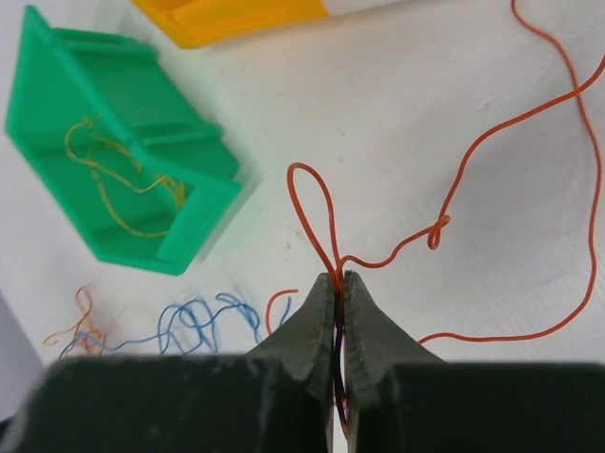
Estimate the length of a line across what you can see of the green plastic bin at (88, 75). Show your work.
Physical size ≈ 13.2 cm
Edge pixels: (44, 183), (175, 88)
Size in the image = √((175 - 44)² + (183 - 88)²) = 162 px
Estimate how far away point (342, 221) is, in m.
0.290
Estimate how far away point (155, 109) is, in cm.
29.3
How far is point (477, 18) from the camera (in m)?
0.210
